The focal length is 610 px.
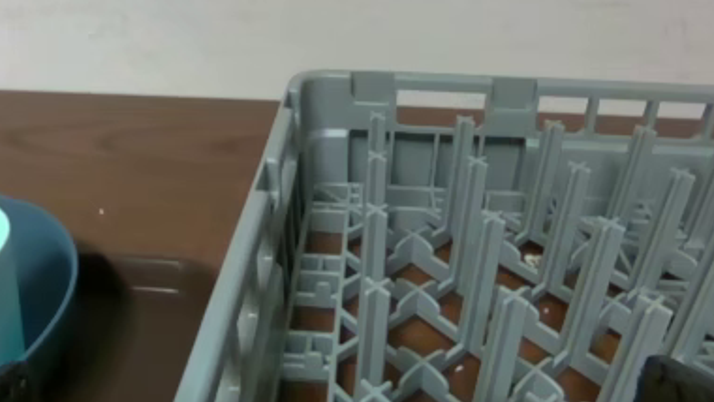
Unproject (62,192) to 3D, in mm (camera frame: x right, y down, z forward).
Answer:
(-224, -6, 452)

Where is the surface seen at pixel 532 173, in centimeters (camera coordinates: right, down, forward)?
(11.8, -1.9, 42.0)

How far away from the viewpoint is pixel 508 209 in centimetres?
42.3

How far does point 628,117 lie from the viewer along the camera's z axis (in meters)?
0.500

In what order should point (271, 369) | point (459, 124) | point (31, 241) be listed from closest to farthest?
point (271, 369), point (31, 241), point (459, 124)

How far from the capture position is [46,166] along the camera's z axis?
19.07 inches

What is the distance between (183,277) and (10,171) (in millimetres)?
216

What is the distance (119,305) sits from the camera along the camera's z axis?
1.146ft

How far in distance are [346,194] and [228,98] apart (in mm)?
241

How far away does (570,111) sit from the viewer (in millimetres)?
624

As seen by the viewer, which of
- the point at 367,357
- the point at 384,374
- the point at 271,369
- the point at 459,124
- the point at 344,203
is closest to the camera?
the point at 367,357

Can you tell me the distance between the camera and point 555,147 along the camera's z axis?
401 mm

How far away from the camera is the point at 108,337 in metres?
0.327

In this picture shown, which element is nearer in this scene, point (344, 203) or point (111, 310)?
point (111, 310)

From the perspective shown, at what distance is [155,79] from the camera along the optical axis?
1.982 ft

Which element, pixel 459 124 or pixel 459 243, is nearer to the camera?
pixel 459 243

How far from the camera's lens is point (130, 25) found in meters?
0.574

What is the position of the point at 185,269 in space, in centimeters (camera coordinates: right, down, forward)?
(-10.6, 4.2, 36.9)

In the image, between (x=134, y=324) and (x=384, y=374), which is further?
(x=134, y=324)

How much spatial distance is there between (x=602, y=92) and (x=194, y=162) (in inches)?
12.31

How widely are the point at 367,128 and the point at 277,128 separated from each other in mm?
98

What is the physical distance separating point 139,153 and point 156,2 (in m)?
0.156

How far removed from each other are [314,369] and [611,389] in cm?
13.4
